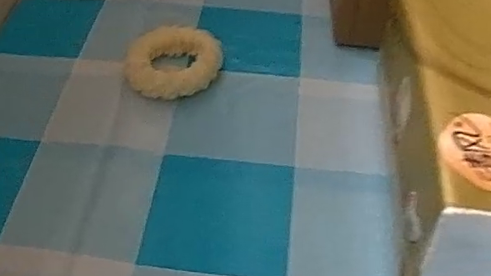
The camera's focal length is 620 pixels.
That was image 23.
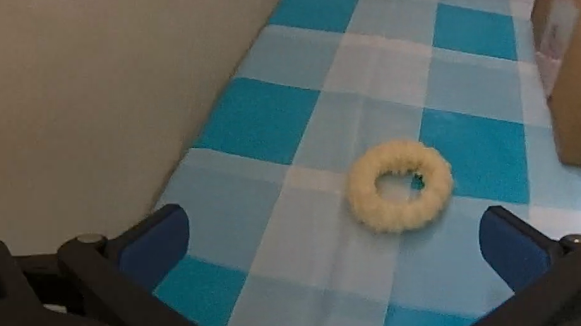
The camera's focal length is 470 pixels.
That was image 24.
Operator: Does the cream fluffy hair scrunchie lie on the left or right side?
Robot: Right
